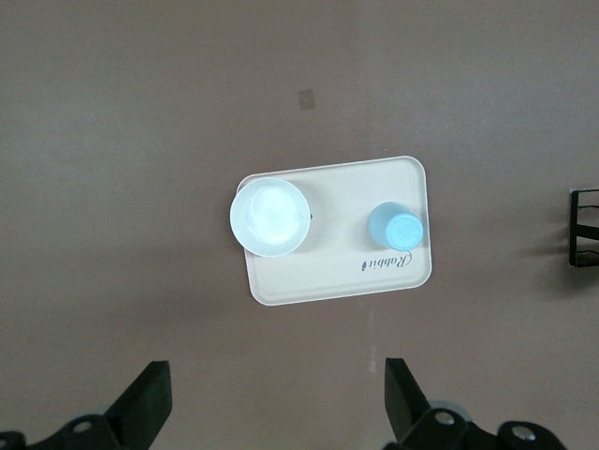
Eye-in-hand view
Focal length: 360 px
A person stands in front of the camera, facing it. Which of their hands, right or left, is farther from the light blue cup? right
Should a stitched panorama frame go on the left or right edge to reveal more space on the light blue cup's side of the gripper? right
